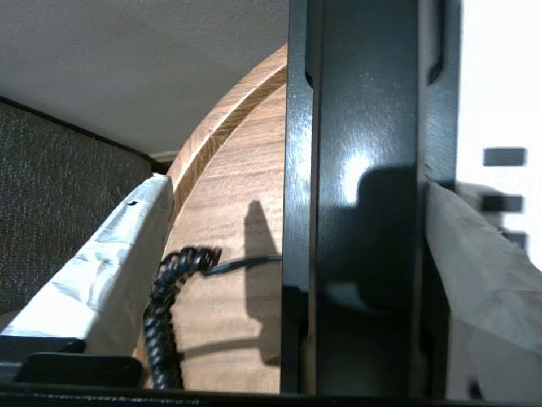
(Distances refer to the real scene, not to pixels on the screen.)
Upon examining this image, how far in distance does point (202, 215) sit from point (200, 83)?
1.044 ft

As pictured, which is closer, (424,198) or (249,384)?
(424,198)

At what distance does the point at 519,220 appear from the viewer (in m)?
0.138

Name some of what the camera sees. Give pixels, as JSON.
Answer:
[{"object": "phone handset", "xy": [365, 170]}, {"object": "coiled cord", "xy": [161, 306]}]

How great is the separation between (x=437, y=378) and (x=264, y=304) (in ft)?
0.316

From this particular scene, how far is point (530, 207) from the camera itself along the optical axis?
0.137m

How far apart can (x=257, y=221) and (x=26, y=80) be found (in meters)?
0.382

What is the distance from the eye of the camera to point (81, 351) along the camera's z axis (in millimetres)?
54

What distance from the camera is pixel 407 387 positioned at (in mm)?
122

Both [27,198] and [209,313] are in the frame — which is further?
[27,198]

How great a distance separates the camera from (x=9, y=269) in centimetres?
42.3

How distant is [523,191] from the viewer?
0.450 feet

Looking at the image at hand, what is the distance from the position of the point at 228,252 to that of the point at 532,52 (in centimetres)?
16.5

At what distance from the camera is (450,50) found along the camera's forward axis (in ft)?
0.461

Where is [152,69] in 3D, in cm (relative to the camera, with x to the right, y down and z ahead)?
(-13.9, -15.7, 42.5)

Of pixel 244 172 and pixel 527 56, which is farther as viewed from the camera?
pixel 244 172

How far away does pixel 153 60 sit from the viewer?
16.02 inches

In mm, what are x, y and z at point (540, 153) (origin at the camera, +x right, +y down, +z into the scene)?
(99, -18, 135)
